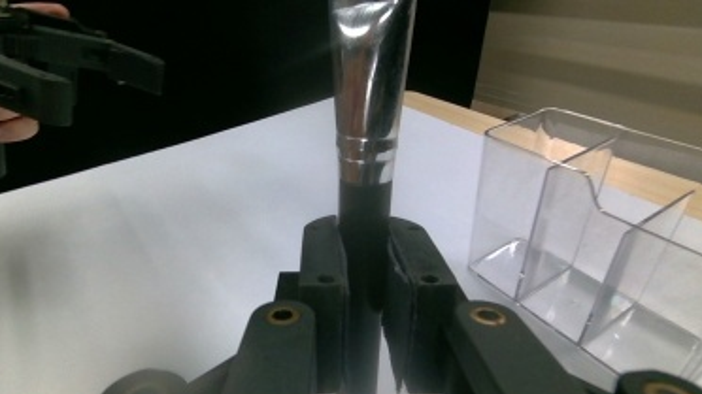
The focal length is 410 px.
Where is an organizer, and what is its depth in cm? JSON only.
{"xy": [599, 232], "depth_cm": 18.9}
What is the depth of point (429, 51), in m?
1.115
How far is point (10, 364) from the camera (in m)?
0.251
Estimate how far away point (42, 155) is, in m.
0.727
